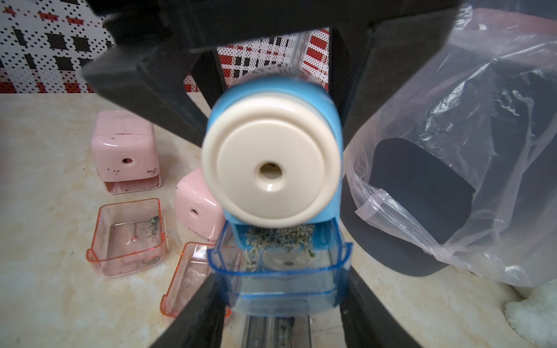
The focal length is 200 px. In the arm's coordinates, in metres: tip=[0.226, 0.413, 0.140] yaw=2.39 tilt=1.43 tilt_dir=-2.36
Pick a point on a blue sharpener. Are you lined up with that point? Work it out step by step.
Blue sharpener: at (272, 160)
Spot straight below the gripper: (281, 282)
Gap right in the image ≈ -0.020 m
Gap up in the image ≈ 0.004 m
Image right, in the arm's axes = (cos(yaw), sin(yaw)) = (cos(2.39), sin(2.39)) = (-0.731, 0.683)
Image up, in the arm's axes = (-sin(yaw), cos(yaw)) = (-0.683, -0.731)
Move = gap right × image right + gap up × image up = -0.020 × (-0.731, 0.683) + 0.004 × (-0.683, -0.731) = (0.012, -0.017) m
Goal = tip + move = (0.226, 0.413) + (0.012, -0.017) = (0.238, 0.396) m
Length of the move = √(0.012² + (-0.017)²) = 0.021 m
Lined up (within 0.02 m)? 0.021 ≥ 0.02, so no
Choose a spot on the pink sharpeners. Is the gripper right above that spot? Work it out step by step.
Pink sharpeners: at (125, 150)
Spot straight below the gripper: (281, 282)
Gap right in the image ≈ -0.156 m
Gap up in the image ≈ 0.124 m
Image right, in the arm's axes = (cos(yaw), sin(yaw)) = (cos(2.39), sin(2.39)) = (-0.731, 0.683)
Image up, in the arm's axes = (-sin(yaw), cos(yaw)) = (-0.683, -0.731)
Move = gap right × image right + gap up × image up = -0.156 × (-0.731, 0.683) + 0.124 × (-0.683, -0.731) = (0.029, -0.197) m
Goal = tip + move = (0.226, 0.413) + (0.029, -0.197) = (0.255, 0.216) m
Length of the move = √(0.029² + (-0.197)²) = 0.199 m
Lined up (within 0.02 m)? 0.199 ≥ 0.02, so no
